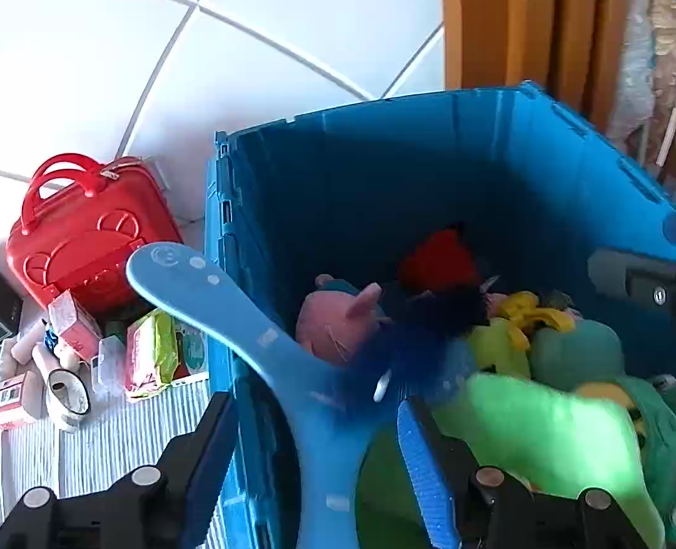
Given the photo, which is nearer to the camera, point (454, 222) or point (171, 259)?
point (171, 259)

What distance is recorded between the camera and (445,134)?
45.6 cm

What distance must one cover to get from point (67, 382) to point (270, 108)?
2.033ft

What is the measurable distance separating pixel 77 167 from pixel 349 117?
1.535 feet

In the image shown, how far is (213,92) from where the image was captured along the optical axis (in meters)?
0.62

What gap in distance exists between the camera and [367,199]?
0.50 meters

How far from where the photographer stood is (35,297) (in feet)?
1.69

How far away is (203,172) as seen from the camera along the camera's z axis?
71.9cm

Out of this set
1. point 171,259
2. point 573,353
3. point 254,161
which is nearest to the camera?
point 171,259

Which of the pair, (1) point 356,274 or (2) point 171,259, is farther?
(1) point 356,274

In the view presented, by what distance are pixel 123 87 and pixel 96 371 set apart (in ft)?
1.64

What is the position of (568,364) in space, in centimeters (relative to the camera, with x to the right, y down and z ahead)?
(21.1, 7.8, 29.7)

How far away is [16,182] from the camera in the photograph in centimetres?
54.0

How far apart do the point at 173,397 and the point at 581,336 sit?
0.53m

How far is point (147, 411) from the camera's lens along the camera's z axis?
0.50 metres

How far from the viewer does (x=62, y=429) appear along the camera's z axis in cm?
45.7

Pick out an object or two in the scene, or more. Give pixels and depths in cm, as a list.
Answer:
- light blue three-armed boomerang (290, 375): 20.2 cm
- striped cloth (115, 456): 45.1 cm
- red mini suitcase (90, 237): 51.6 cm
- wet wipes pack (149, 353): 49.8 cm
- cup (68, 391): 51.9 cm

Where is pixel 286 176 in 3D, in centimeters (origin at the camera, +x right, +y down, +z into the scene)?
(-6.1, -12.0, 45.3)
